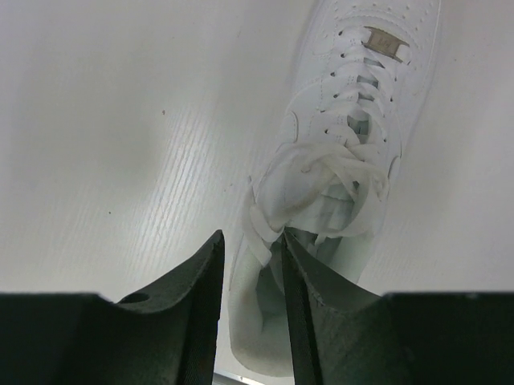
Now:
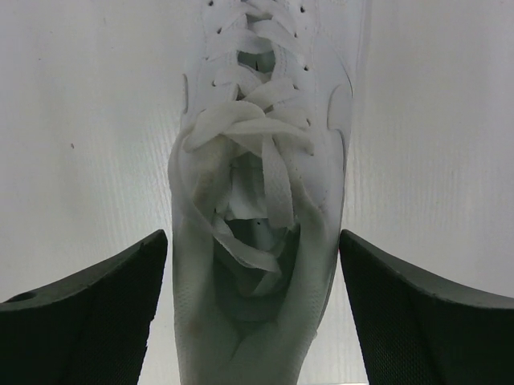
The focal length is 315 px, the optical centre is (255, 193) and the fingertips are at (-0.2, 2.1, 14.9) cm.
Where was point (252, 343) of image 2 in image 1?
[272, 325]
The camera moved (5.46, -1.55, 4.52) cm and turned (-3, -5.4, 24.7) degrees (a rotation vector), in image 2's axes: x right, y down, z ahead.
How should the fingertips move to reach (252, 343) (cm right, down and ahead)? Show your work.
In image 1: (272, 325)
Lens distortion: small
Without the rotation = (272, 325) rotated by (3, 5.4, -24.7) degrees = (351, 283)
Shift in x = 351 - 252 = 99 px
Pixels from centre = 351 - 255 = 96 px
Depth = (focal length * move right - pixels from centre * move ahead) / shift = (315 * 5.46 - 96 * 4.52) / 99 = (1719.9 - 433.92) / 99 = 1285.98 / 99 = 13.0 cm
Right of the camera = (x - centre x) * depth / focal length = (252 - 255) * 13.0 / 315 = -0.1 cm
Down from the camera = (y - centre y) * depth / focal length = (343 - 193) * 13.0 / 315 = 6.2 cm
From the fingertips = (right, down, depth) - fingertips = (-0.1, 6.2, 13.0) - (-0.2, 2.1, 14.9) = (0.1, 4.1, -1.9) cm
Would closing now pinch that exact spot? maybe
